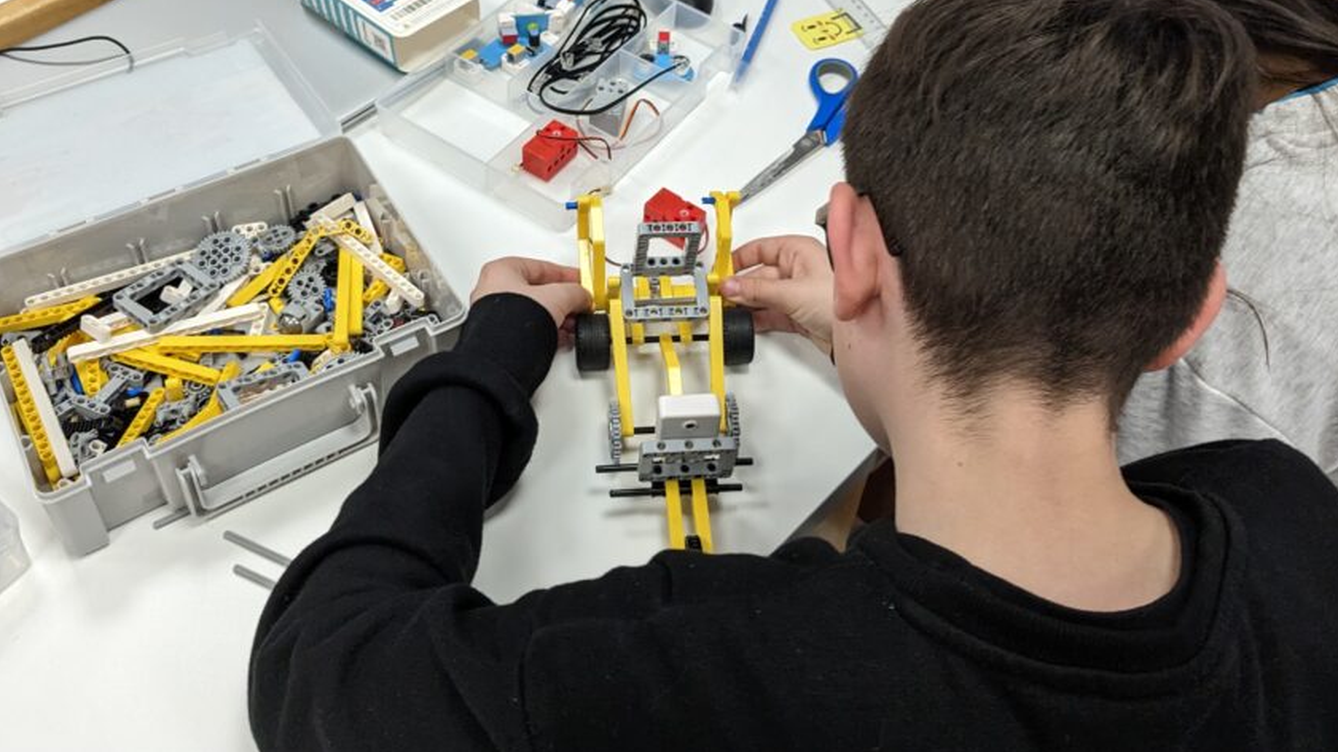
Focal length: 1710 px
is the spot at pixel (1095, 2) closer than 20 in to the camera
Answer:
No.
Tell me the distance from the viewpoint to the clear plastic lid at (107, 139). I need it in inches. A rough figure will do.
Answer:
45 in.
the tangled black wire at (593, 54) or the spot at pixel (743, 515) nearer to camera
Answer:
The spot at pixel (743, 515).
